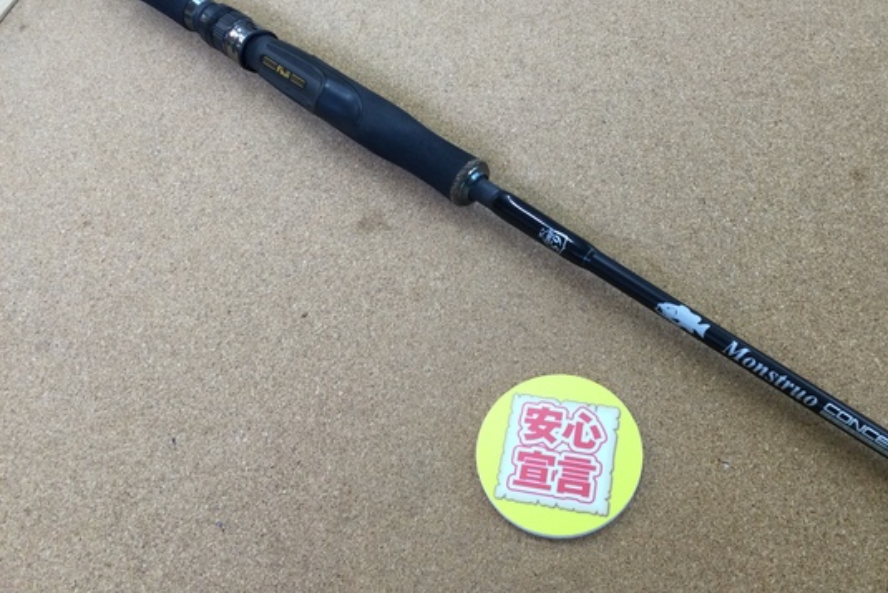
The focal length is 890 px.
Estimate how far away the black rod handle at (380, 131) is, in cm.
52.8
